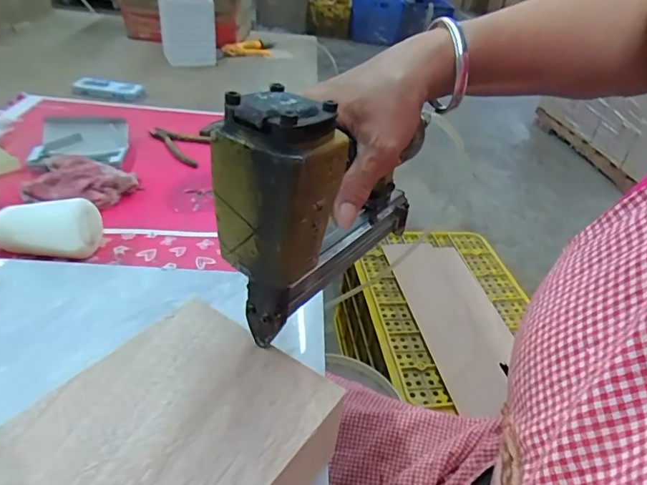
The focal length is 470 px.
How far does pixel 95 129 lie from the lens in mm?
778

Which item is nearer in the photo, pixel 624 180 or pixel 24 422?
pixel 24 422

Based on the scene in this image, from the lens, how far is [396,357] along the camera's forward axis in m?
0.96

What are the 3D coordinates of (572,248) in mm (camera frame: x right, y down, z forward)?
(125, 3, 233)

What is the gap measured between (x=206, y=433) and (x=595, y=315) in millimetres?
217

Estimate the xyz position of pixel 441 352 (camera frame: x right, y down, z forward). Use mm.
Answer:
(247, 229, 974)

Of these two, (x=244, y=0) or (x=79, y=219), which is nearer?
(x=79, y=219)

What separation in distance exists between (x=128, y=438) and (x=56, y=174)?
0.47 meters

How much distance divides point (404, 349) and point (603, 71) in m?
0.73

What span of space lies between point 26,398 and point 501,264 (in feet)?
3.73

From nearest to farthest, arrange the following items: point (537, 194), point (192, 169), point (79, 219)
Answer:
point (79, 219) → point (192, 169) → point (537, 194)

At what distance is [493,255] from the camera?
1.30 metres

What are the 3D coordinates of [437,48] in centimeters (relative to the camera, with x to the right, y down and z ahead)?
(7.5, -12.8, 30.8)

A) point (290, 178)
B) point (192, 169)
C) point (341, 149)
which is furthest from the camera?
point (192, 169)

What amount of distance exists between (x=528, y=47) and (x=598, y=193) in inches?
96.37

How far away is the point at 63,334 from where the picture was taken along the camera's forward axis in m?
0.43

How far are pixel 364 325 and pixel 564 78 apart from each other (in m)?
0.80

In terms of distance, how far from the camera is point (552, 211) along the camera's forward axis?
2.31 meters

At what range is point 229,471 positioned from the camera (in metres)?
0.26

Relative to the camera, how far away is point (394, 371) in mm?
932

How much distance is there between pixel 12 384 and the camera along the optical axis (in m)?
0.38

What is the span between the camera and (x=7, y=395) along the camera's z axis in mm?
375

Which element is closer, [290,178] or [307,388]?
[290,178]
